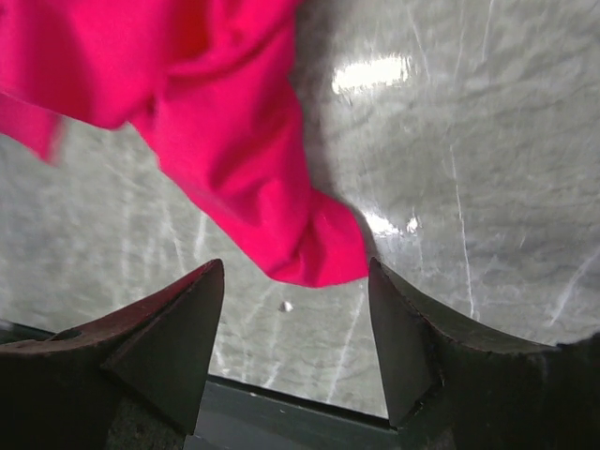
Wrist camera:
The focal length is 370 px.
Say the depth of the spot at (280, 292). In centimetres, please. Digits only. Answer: 24.8
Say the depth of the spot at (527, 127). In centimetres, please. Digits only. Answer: 15.7
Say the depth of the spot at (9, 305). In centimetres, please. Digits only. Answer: 47.5
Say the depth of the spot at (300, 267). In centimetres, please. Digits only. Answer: 21.3
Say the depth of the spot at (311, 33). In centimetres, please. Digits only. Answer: 19.1
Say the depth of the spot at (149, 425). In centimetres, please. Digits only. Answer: 8.1
